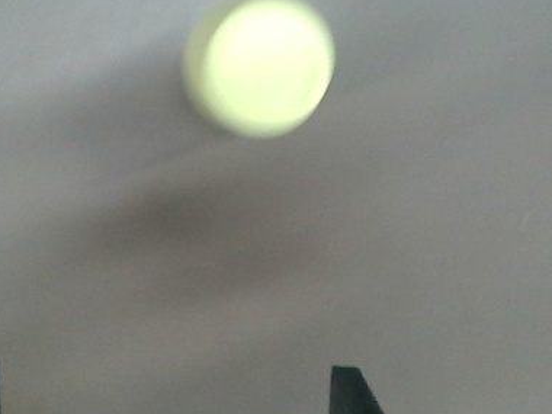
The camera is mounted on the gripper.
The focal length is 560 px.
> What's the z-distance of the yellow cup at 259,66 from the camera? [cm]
The yellow cup at 259,66 sits about 24.4 cm away.
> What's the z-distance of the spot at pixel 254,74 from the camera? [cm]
The spot at pixel 254,74 sits about 24.5 cm away.
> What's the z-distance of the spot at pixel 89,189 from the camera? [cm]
The spot at pixel 89,189 sits about 33.3 cm away.
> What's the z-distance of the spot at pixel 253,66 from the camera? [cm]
The spot at pixel 253,66 sits about 24.4 cm away.
